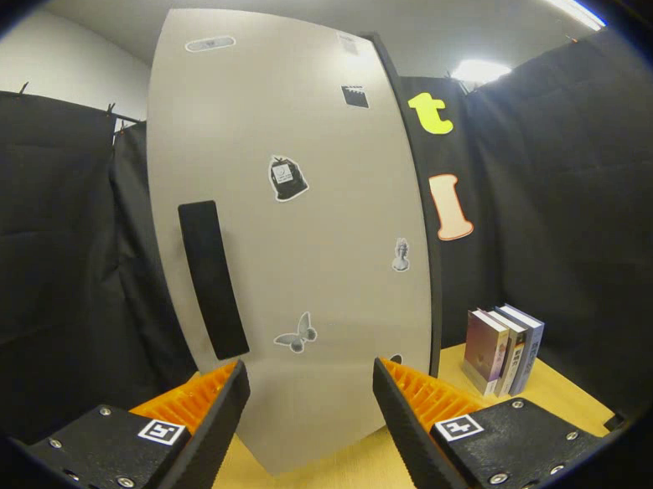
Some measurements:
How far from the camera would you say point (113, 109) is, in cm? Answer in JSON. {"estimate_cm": 95.4}
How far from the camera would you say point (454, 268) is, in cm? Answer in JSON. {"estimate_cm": 101.9}
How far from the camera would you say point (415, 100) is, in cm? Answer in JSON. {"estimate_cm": 105.4}
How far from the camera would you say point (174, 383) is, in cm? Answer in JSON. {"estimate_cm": 88.1}
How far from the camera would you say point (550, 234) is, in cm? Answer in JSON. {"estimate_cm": 77.8}
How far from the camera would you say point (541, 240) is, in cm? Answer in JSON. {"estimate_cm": 82.1}
